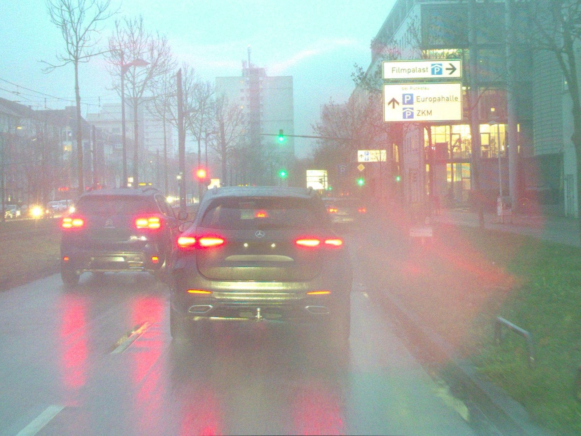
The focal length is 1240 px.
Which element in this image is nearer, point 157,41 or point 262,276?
point 262,276

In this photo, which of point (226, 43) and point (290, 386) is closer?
point (290, 386)

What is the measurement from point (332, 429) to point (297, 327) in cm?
100

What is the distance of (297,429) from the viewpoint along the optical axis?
463 inches

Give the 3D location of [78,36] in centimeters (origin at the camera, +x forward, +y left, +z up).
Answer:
(3667, 626, 531)

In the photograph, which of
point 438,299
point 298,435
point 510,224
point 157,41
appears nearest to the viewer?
point 298,435

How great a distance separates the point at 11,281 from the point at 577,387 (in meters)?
13.4

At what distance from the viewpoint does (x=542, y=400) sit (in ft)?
27.2

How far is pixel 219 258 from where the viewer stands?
38.9 feet

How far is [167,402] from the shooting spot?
38.2ft

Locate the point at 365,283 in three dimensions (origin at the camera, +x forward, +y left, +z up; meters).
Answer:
(11.85, -0.71, -0.62)

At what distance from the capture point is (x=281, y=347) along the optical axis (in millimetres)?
11734

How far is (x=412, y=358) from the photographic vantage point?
1176 centimetres

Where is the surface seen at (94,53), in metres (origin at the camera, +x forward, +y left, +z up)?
(37.01, 5.82, 4.86)

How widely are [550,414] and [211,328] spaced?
4.83m

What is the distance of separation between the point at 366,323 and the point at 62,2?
26524 millimetres

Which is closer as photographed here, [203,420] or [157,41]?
[203,420]

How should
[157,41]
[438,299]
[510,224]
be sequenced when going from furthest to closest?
[157,41], [510,224], [438,299]

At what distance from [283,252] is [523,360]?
9.04ft

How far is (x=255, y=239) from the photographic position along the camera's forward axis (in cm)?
1186

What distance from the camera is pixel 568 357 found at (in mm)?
10179

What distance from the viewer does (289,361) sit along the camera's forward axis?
11.8 meters

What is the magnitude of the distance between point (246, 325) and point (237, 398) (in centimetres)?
69
